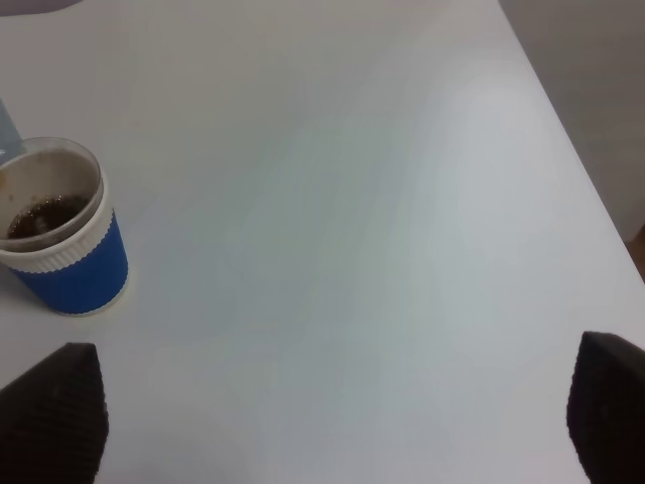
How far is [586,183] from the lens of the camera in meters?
0.475

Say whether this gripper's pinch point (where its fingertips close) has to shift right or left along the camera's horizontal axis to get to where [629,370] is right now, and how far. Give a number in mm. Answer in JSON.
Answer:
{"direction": "right", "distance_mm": 46}

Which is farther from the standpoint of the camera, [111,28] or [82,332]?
[111,28]

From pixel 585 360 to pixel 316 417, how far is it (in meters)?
0.263

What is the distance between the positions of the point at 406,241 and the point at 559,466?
174 mm

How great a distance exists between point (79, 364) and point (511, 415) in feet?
1.008

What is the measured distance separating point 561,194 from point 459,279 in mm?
119

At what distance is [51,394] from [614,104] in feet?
3.015

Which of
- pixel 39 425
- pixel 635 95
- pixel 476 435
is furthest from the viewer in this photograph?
pixel 635 95

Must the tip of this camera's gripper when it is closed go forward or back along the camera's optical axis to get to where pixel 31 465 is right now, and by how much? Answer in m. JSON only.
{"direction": "back", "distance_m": 0.026}

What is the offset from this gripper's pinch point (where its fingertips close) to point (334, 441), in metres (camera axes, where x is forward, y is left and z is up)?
(0.232, -0.003, -0.082)

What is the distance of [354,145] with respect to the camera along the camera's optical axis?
49.9 centimetres

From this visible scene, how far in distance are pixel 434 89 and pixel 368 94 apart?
0.197 ft

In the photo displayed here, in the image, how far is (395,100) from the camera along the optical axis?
53.3 centimetres

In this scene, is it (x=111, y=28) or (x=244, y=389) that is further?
(x=111, y=28)

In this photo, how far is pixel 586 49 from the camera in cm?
78.3

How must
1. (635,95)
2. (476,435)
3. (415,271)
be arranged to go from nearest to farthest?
1. (476,435)
2. (415,271)
3. (635,95)

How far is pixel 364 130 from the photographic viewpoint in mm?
510

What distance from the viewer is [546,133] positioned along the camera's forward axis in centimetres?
50.9

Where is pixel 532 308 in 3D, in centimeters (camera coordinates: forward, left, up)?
(40.7, -14.1, -4.1)

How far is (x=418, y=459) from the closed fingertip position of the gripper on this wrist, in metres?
0.248

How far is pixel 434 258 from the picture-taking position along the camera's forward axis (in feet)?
1.412

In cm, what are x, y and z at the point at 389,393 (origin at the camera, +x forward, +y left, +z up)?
(36.9, -4.2, -9.0)

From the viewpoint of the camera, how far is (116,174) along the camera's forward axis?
477mm

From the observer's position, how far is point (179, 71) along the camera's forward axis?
0.555 m

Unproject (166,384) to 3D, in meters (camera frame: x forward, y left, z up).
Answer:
(0.372, 0.093, -0.084)

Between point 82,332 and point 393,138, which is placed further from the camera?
point 393,138
